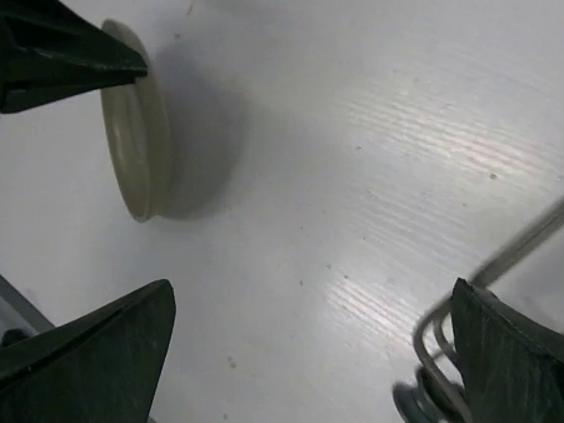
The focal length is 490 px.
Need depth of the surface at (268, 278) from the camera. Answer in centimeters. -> Roughly 35.2 cm from the viewpoint.
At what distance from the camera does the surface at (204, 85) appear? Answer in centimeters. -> It's about 39.9 cm away.
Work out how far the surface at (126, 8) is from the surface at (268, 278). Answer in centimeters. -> Close to 28.0 cm.
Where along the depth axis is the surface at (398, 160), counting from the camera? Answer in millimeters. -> Roughly 308 mm.
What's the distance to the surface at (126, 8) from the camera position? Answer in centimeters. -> Estimated at 45.5 cm.
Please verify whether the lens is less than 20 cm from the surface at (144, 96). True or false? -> false
